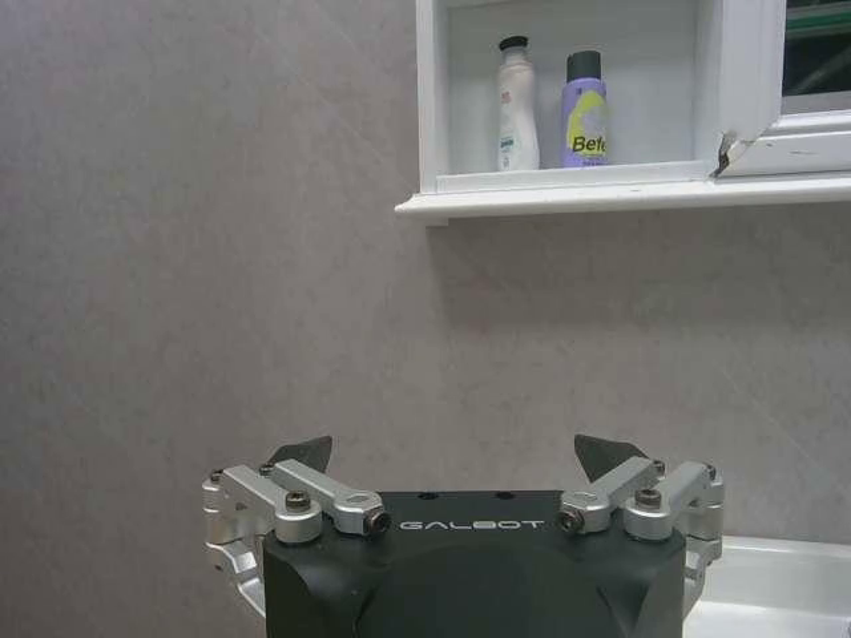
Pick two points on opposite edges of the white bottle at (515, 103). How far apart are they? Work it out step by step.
Physical size ~ 3.5 cm
Edge pixels: (500, 103), (533, 103)
Apparent size = 533 - 500 = 33 px
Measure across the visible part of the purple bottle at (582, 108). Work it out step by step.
Physical size ~ 4.3 cm
Edge pixels: (563, 108), (607, 108)
Apparent size = 607 - 563 = 44 px
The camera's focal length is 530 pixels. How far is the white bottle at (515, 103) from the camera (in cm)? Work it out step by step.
Distance = focal length * physical size / apparent size = 530 * 3.5 / 33 = 56.2 cm
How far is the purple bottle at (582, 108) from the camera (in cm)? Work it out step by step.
Distance = focal length * physical size / apparent size = 530 * 4.3 / 44 = 51.8 cm
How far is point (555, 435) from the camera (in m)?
0.62
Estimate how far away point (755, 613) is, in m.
0.55
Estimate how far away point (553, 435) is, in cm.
62.1
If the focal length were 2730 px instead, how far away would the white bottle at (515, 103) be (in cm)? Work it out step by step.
Distance = focal length * physical size / apparent size = 2730 * 3.5 / 33 = 289.5 cm
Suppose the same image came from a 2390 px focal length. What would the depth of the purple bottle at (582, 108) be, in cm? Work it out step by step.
Distance = focal length * physical size / apparent size = 2390 * 4.3 / 44 = 233.6 cm
